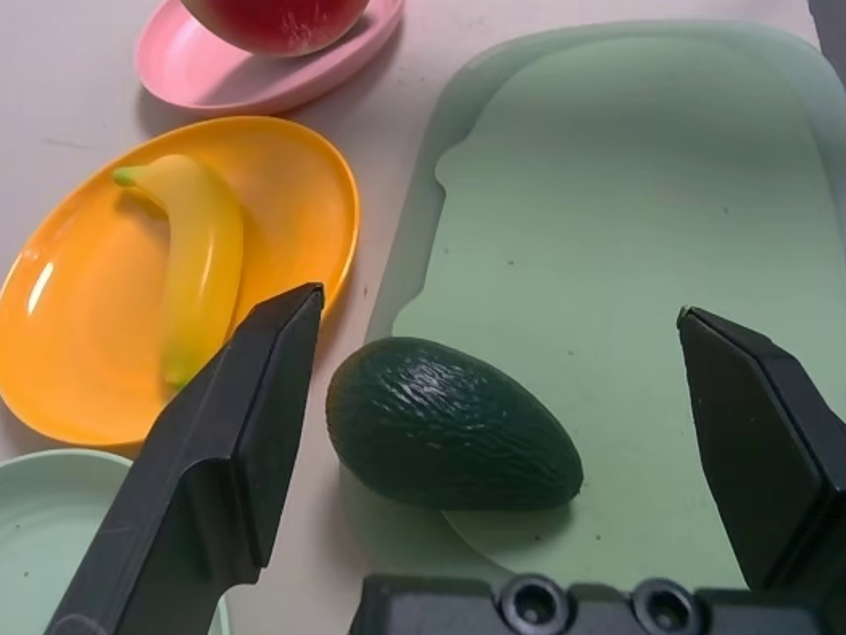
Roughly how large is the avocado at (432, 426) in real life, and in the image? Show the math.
True span ~ 9.0 cm
Opposite edges: (327, 392), (581, 476)
Apparent span = sqrt((581 - 327)**2 + (476 - 392)**2) = 268 px
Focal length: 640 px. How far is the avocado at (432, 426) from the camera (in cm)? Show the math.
Depth = focal length * true span / apparent span = 640 * 9.0 / 268 = 21.5 cm
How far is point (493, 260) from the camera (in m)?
0.300
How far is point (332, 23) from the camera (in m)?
0.393
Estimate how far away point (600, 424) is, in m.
0.245
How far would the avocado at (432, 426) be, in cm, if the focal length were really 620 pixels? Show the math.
Depth = focal length * true span / apparent span = 620 * 9.0 / 268 = 20.8 cm
